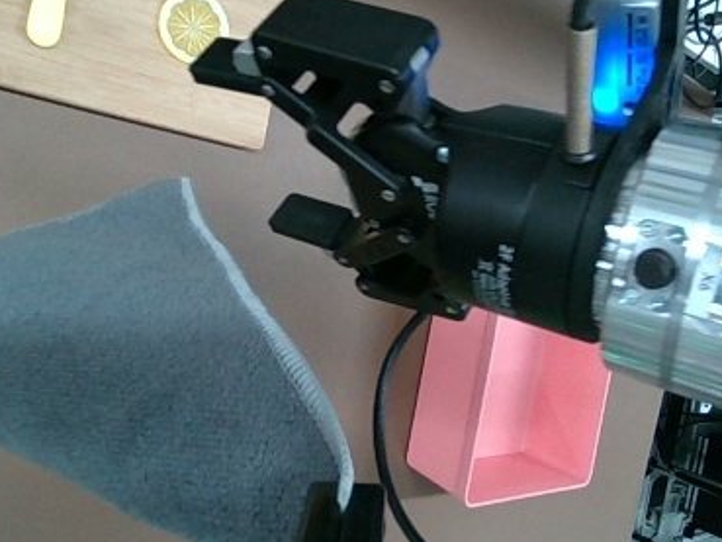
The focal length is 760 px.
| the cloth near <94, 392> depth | 204 mm |
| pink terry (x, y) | Not found |
